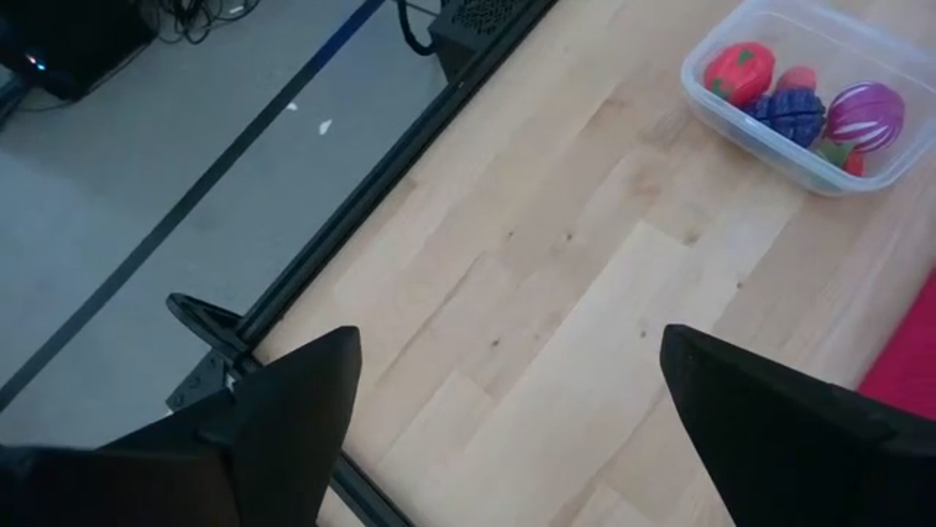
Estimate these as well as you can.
Operator: Move the jaws to point at the red cloth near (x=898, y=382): how far each way? A rough figure will do.
Robot: right 283 millimeters / down 129 millimeters
Operator: How much more forward travel do the fingers need to be level with the red cloth? A rough figure will do.
Robot: 181 millimeters
Operator: Before approaching the purple fruit near (x=866, y=109), how far must I move horizontally and vertically to be lined up? A rough figure will do.
Robot: right 280 millimeters / up 48 millimeters
